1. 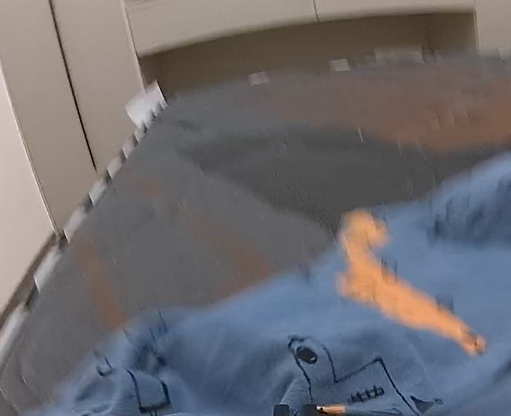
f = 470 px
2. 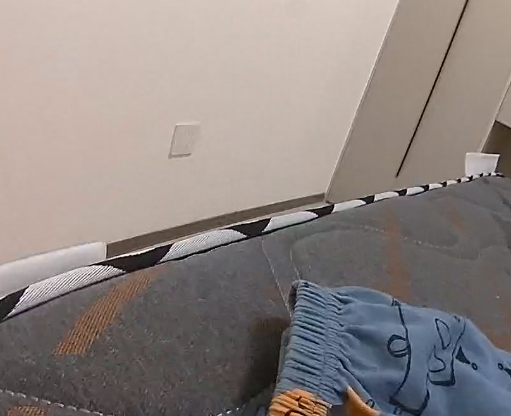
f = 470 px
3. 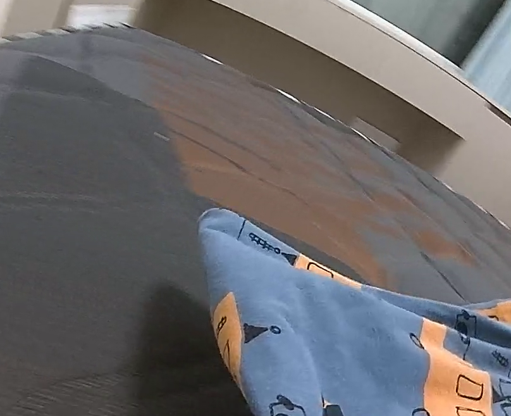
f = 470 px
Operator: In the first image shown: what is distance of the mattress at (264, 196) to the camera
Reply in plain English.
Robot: The photo places the mattress at (264, 196) at a depth of 18.4 inches.
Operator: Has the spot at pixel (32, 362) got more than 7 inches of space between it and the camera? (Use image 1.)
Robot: yes
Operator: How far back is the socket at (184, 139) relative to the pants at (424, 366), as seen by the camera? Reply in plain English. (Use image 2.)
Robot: The socket at (184, 139) sits deeper in the scene than the pants at (424, 366), by 46.2 inches.
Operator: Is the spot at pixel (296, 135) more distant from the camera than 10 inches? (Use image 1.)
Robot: yes
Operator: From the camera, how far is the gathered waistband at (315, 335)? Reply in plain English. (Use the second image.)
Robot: From where the picture was taken, the gathered waistband at (315, 335) is about 7.4 inches away.
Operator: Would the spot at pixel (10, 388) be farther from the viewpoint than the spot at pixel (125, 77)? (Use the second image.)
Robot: no
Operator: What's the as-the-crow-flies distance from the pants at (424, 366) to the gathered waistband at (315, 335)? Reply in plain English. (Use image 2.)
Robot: Straight-line distance, the pants at (424, 366) to the gathered waistband at (315, 335): 2.0 inches.
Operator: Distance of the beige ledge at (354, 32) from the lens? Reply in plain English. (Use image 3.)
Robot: The beige ledge at (354, 32) sits 66.1 inches from the camera.
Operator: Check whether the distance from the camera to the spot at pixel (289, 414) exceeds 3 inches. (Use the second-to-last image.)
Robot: yes
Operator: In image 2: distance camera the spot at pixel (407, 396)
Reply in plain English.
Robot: The photo places the spot at pixel (407, 396) at a depth of 6.9 inches.
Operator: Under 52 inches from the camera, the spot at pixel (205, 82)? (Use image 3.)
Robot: yes
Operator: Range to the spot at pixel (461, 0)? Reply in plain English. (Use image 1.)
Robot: From the lens, the spot at pixel (461, 0) is about 68.3 inches away.
